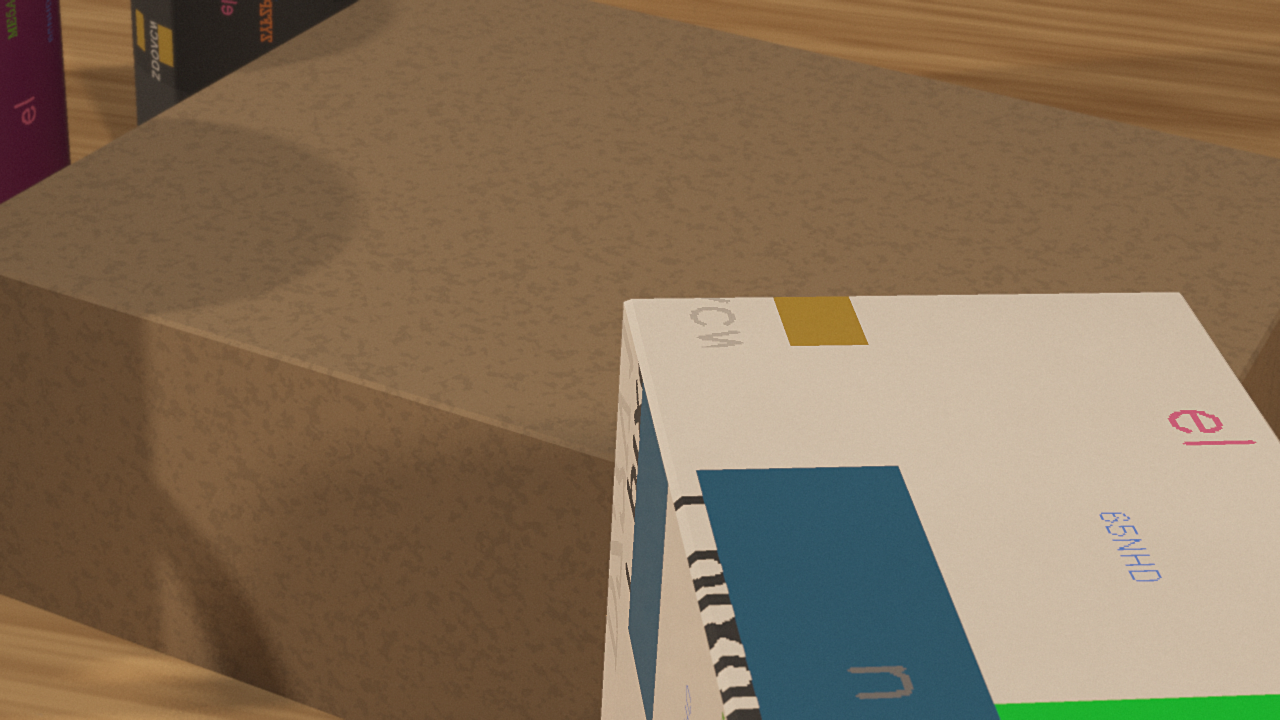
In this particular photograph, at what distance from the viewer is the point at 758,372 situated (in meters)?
0.267

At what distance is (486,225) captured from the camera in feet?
1.592

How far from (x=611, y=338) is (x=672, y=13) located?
36.9 cm

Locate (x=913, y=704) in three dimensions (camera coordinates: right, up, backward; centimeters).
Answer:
(2.4, -3.0, -21.6)

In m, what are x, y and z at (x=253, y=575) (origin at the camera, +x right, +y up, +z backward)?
(-0.073, -0.041, -0.462)

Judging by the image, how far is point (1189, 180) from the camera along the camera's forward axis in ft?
1.710

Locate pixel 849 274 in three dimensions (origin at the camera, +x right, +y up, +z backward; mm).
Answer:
(41, 17, -475)

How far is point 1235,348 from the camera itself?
0.456 m

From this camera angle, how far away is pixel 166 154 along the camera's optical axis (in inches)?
19.94

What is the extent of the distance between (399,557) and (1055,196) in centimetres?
16.2

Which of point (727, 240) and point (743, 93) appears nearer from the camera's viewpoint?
point (727, 240)

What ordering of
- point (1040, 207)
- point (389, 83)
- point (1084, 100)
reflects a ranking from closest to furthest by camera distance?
point (1040, 207)
point (389, 83)
point (1084, 100)

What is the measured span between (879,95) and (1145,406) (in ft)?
0.970

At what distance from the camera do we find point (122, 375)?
455mm

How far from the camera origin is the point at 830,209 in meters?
0.500

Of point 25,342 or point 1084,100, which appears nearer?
point 25,342

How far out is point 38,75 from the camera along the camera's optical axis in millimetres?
554

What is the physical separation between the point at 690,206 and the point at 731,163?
24 millimetres

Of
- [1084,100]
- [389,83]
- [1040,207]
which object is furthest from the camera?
[1084,100]

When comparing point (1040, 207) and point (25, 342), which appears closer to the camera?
point (25, 342)

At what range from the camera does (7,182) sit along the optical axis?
555 millimetres

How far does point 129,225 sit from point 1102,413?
0.263 m

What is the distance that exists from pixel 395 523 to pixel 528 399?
1.41 inches
